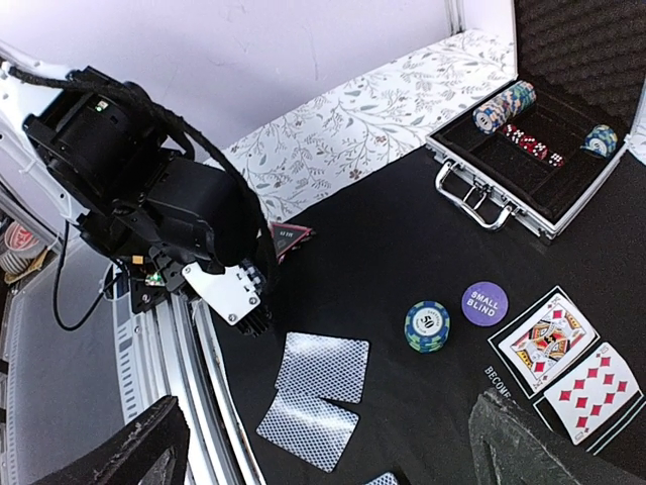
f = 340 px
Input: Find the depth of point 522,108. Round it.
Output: 40 centimetres.
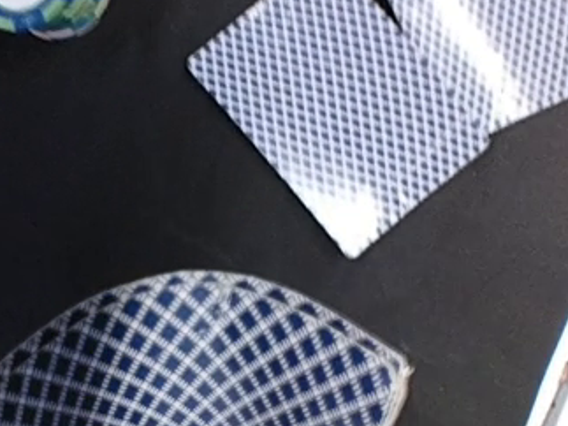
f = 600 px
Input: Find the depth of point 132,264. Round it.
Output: 21 centimetres.
